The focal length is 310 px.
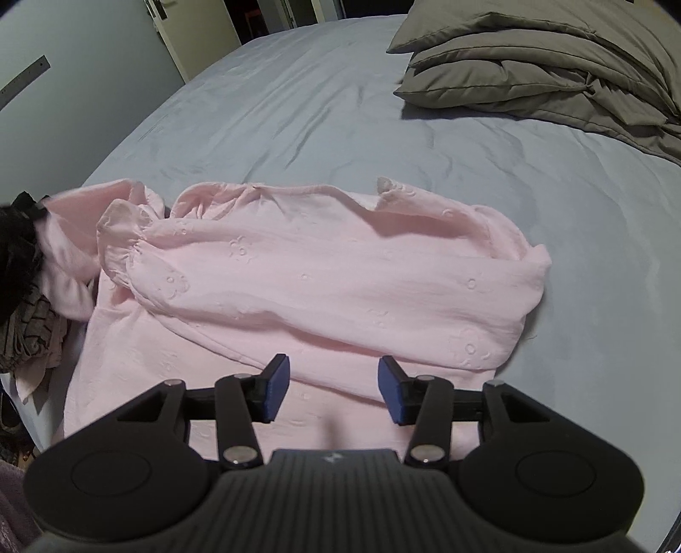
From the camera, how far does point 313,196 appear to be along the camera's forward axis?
335 mm

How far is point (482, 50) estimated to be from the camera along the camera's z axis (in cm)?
35.8

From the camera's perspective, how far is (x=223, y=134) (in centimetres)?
54.6

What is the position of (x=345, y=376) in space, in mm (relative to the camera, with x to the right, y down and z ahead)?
(7, 62, 222)

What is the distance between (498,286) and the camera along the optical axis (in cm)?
21.9

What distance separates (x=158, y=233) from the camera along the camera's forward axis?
32.1cm

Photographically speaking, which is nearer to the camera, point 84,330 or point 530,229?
point 530,229

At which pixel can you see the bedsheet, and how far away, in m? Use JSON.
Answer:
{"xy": [341, 106], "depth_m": 0.497}

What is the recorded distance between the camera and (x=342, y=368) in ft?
0.74

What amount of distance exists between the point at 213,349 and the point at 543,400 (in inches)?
10.75

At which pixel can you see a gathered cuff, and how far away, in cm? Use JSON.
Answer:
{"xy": [124, 230], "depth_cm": 30.6}

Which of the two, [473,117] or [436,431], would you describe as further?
[473,117]

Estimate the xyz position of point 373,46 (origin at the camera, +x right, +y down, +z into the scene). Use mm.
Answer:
(107, -683, 710)

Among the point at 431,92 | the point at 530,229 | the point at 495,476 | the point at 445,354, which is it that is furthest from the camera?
the point at 431,92

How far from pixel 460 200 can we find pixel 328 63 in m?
0.61

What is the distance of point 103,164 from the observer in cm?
72.1

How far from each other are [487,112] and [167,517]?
56.7 centimetres

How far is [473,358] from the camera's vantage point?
0.680 ft

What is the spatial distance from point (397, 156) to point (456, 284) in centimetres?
24.1

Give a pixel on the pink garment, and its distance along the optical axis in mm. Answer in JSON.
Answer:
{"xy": [319, 272], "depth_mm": 271}
